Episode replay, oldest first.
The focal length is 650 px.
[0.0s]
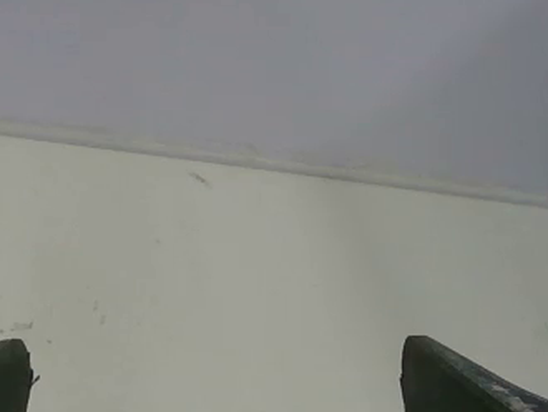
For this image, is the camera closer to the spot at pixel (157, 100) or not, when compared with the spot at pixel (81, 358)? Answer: no
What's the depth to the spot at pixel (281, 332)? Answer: Roughly 59.8 centimetres from the viewpoint.
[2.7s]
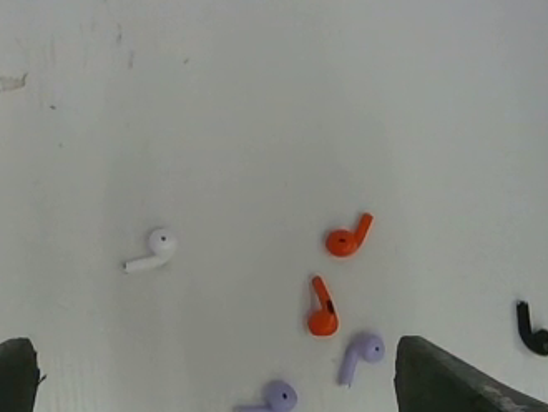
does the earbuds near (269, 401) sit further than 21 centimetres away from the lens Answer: yes
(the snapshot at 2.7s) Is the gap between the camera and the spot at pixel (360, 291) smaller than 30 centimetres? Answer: no
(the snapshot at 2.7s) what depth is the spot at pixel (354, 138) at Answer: Roughly 38.4 centimetres.
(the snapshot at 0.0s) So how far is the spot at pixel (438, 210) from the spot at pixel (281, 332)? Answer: Somewhere around 34.5 centimetres.
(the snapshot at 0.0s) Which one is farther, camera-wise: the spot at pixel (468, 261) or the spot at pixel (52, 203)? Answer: My answer is the spot at pixel (468, 261).
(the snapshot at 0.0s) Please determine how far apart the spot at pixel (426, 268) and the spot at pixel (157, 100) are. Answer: Roughly 35.5 centimetres in a straight line.
